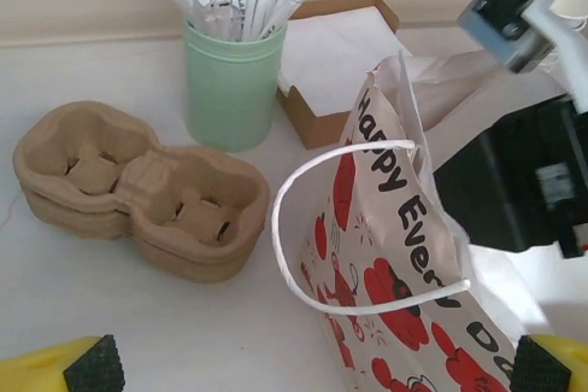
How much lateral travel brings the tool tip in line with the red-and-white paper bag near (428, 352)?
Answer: Lining my fingers up with the red-and-white paper bag near (428, 352) takes a sideways move of 2.6 inches to the right.
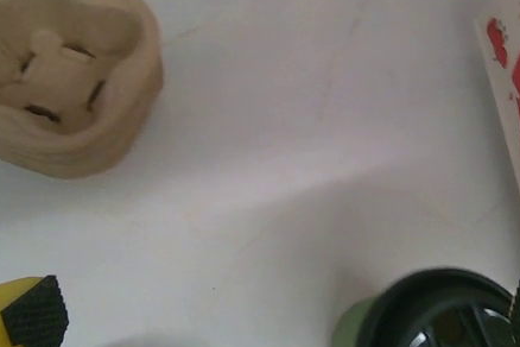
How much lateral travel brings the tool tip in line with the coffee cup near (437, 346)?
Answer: Lining my fingers up with the coffee cup near (437, 346) takes a sideways move of 2.5 inches to the right.
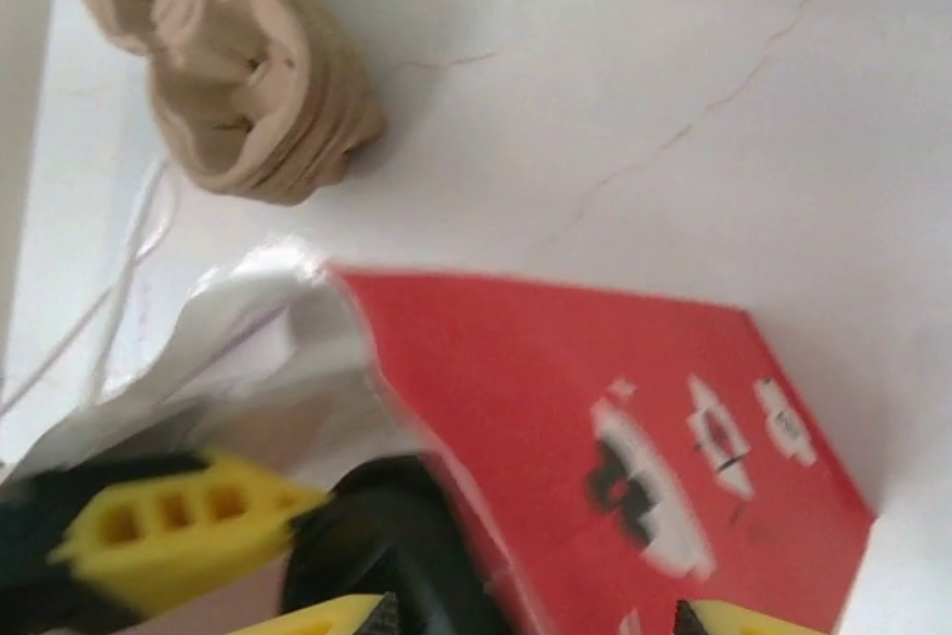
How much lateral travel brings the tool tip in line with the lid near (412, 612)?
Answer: Lining my fingers up with the lid near (412, 612) takes a sideways move of 1.1 inches to the left.
